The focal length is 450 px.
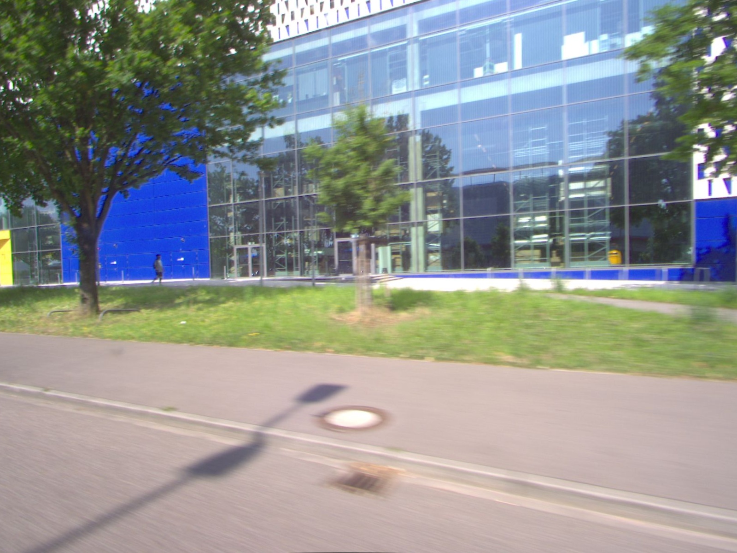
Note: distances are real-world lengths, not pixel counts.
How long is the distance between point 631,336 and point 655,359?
5.53 feet

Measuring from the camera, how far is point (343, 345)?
8.12 metres

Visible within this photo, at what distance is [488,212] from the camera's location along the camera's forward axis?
83.5 ft

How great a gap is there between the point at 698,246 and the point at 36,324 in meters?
26.8

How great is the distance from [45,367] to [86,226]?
8.90m

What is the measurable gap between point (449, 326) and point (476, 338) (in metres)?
1.26

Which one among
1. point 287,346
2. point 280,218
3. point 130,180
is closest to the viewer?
point 287,346

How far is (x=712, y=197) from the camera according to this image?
71.0 feet

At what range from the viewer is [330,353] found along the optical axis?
25.3 feet

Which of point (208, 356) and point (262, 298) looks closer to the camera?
point (208, 356)

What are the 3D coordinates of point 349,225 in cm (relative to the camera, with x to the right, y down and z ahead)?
(-44, -114, 1047)

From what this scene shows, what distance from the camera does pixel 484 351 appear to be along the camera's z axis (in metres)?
7.15

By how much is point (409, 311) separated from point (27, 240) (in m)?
68.7

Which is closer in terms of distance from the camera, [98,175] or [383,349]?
[383,349]

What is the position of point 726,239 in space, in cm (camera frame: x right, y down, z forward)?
(1626, -158, 2154)

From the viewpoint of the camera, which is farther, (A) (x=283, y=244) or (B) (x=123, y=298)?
(A) (x=283, y=244)

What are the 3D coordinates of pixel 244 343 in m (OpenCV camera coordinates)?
(-2.37, 1.23, 8.53)

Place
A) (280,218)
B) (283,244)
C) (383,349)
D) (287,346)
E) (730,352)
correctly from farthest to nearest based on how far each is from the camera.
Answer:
1. (283,244)
2. (280,218)
3. (287,346)
4. (383,349)
5. (730,352)

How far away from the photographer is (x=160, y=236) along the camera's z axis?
34.5m

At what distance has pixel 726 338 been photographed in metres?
7.45

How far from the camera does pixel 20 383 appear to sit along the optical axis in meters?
6.12

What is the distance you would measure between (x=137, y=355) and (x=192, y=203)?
27.7 m

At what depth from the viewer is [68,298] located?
59.5 ft
